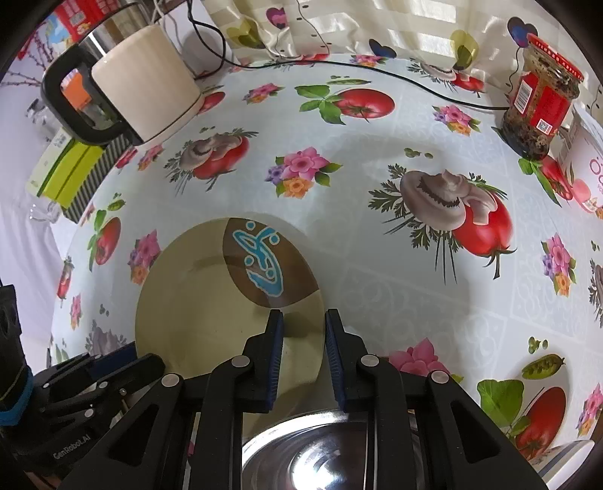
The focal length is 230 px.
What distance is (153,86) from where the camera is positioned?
19.9 centimetres

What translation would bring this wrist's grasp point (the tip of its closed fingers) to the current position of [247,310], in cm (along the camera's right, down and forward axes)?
(-3.4, -0.3, 1.0)

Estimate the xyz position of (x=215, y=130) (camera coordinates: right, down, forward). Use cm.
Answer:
(-10.5, -15.4, 24.0)

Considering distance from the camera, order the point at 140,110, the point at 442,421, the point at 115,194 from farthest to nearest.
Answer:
the point at 115,194 → the point at 140,110 → the point at 442,421

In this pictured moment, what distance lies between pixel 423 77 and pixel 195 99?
1.081 ft

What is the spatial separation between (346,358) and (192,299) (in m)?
0.118

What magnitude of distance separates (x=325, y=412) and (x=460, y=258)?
0.125 meters

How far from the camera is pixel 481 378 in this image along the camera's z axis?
9.7 centimetres

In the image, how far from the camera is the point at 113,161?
1.016 feet

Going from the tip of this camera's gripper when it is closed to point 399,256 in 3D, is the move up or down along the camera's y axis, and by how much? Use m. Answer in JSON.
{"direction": "up", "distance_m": 0.036}

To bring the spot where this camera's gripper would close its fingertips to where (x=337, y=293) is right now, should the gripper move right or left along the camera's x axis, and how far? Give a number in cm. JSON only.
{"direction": "right", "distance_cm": 2.1}

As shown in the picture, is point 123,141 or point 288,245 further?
point 123,141

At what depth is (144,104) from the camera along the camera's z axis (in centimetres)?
21.1

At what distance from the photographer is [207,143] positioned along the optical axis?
0.232 m

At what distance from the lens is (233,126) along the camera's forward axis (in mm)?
233

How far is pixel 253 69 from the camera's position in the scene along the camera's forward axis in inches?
11.90

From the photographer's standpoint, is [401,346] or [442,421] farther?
[401,346]

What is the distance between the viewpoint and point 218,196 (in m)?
0.193

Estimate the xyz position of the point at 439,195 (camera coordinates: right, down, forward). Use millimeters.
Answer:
(104, -46, 147)

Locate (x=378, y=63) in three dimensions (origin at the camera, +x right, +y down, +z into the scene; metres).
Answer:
(0.112, -0.278, 0.234)

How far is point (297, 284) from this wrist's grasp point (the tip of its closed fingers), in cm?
2.1

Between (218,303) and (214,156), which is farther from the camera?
(214,156)

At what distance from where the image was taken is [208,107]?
276mm

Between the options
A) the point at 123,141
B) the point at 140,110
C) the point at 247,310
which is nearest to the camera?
the point at 247,310

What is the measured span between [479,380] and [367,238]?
124 millimetres

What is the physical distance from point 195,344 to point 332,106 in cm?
25.4

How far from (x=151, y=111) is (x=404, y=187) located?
32.9 centimetres
